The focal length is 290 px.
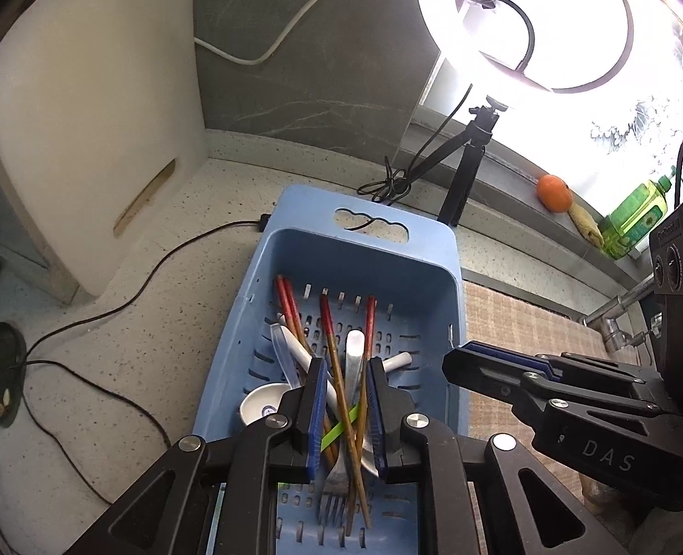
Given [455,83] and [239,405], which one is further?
[455,83]

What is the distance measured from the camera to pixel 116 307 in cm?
23.3

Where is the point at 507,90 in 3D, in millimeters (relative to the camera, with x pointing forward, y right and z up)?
(200, 162, 188)

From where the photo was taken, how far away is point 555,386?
3.18 inches

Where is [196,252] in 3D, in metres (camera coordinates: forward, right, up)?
(0.293, -0.164, 0.030)

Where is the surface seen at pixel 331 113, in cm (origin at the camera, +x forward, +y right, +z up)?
(33.2, -1.4, 21.7)

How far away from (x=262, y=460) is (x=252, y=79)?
39.6cm

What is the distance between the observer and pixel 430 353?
0.246 meters

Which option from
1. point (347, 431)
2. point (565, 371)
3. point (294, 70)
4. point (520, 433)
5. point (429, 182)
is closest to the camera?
point (565, 371)

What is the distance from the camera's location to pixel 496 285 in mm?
374

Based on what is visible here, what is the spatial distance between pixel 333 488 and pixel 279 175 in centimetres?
39.3

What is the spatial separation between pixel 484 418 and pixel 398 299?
0.150 meters

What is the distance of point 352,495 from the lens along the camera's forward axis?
6.89 inches

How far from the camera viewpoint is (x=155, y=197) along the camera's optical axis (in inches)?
11.70

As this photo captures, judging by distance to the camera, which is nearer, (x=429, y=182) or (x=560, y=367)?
(x=560, y=367)

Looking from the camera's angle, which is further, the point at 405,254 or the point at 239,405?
the point at 405,254

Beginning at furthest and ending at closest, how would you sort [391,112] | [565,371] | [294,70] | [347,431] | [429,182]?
1. [429,182]
2. [391,112]
3. [294,70]
4. [347,431]
5. [565,371]

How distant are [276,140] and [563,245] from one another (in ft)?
1.757

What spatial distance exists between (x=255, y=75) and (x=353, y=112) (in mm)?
139

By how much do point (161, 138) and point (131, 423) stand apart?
31.3 cm

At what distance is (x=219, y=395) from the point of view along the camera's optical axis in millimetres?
157

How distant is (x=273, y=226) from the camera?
9.18 inches

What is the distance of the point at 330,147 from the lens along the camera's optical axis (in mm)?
376
